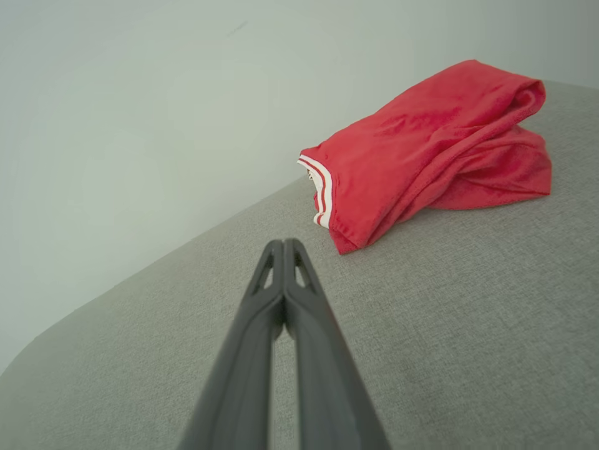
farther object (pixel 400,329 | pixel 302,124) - pixel 302,124
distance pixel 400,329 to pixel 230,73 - 47.2 centimetres
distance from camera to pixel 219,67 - 50.0 centimetres
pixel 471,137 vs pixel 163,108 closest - pixel 471,137
